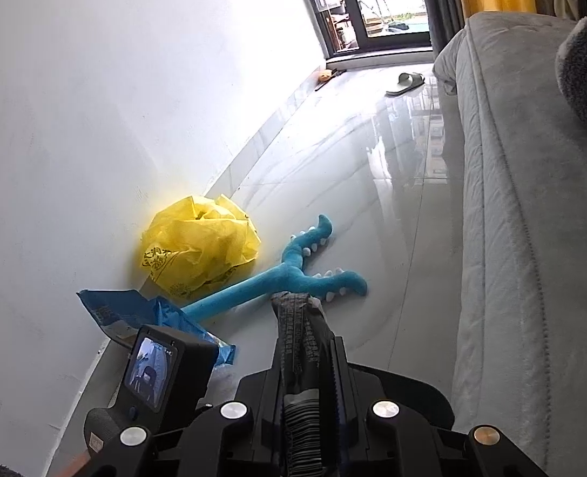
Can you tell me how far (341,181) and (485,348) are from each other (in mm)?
909

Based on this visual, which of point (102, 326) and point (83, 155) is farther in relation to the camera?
point (83, 155)

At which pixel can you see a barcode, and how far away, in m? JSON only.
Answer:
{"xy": [302, 415], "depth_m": 0.094}

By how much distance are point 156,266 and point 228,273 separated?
0.694ft

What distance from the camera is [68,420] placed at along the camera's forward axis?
0.644 meters

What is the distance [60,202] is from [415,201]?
0.954 metres

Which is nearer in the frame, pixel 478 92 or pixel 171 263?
pixel 478 92

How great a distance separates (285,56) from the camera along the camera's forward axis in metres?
1.583

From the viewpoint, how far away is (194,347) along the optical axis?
8.05 inches

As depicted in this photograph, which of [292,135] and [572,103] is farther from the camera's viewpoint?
[292,135]

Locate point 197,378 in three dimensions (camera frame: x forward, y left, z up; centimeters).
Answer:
(20.2, 6.5, -9.2)

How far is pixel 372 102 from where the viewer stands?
144.9cm

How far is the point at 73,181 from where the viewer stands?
710mm

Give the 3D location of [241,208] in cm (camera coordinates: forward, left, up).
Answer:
(117.4, 18.5, 10.8)

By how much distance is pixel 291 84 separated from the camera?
163.8 centimetres

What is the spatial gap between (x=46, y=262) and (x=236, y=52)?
1088mm

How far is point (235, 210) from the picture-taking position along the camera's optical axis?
1.028 meters

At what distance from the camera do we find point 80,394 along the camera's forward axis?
2.279 feet
